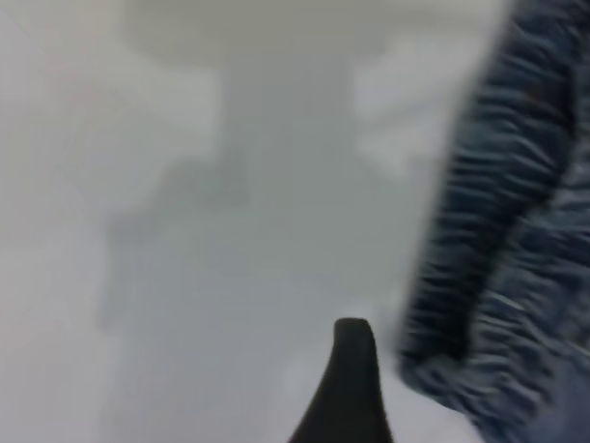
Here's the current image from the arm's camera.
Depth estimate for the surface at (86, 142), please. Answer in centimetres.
22.0 cm
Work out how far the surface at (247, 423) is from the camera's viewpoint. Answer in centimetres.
25.3 cm
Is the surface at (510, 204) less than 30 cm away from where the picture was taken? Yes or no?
Yes
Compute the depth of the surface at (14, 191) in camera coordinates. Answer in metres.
0.221 m
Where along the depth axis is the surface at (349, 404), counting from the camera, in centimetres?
9.1 cm
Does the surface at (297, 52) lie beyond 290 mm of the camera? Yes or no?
No
